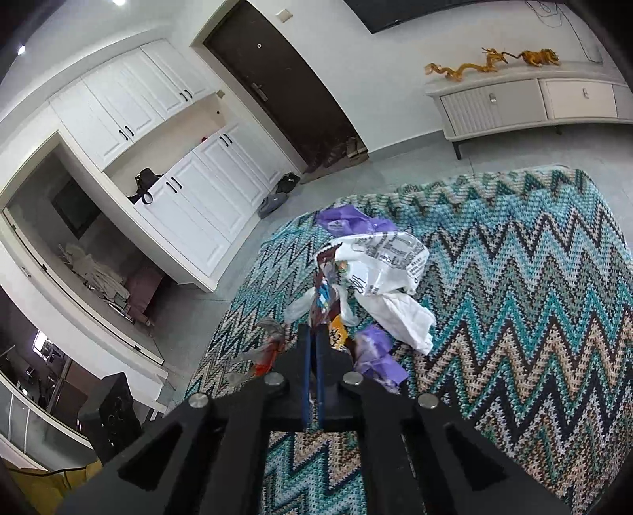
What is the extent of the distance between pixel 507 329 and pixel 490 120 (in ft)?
4.080

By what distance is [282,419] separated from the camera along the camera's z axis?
6.8 centimetres

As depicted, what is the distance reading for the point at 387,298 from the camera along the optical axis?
0.745 feet

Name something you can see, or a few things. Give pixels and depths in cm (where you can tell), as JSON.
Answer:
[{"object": "wrapper", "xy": [323, 293]}, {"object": "white tissue", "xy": [404, 317], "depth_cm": 20.1}, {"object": "dark door", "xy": [285, 87], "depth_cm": 190.9}, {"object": "white printed bag", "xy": [388, 266], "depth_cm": 24.9}, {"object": "white sideboard", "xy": [534, 103]}]

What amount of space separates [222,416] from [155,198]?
1937mm

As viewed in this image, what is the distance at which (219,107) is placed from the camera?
2.058 metres

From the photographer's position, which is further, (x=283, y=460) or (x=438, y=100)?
(x=438, y=100)

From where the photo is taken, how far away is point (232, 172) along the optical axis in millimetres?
2059

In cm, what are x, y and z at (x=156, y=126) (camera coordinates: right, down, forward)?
(-131.5, -117.8, 146.3)

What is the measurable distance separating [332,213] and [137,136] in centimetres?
203.7

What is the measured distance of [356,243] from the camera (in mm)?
236

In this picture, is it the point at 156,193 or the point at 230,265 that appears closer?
the point at 156,193

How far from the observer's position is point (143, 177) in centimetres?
147.2

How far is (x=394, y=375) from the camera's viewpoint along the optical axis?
170mm

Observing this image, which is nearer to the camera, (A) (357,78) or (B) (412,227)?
(B) (412,227)

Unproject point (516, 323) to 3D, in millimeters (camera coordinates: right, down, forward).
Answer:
(166, 46, 142)

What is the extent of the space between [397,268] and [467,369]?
4.79 inches

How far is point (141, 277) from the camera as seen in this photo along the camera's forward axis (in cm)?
273.4
